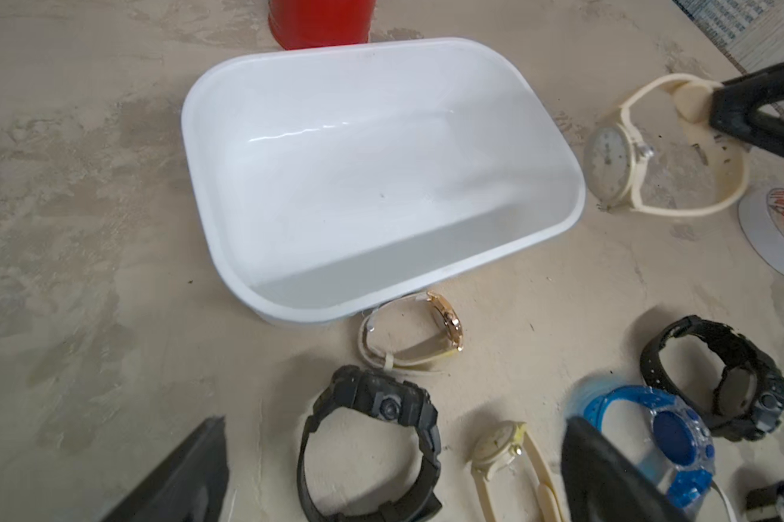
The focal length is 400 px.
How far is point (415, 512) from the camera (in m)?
0.193
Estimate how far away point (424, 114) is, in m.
0.343
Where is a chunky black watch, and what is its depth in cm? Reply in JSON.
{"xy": [362, 390], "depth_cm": 19.2}
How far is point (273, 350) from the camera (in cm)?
23.1
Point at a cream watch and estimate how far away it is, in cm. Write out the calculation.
Location: (418, 357)
Edges: (359, 352), (458, 319)
Apparent span = √((458 − 359)² + (352 − 319)²) = 104 px
Actual span ≈ 6.2 cm
Depth = focal length × actual span / apparent span = 400 × 6.2 / 104 = 23.8 cm
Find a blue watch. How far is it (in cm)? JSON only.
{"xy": [680, 432], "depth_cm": 24.7}
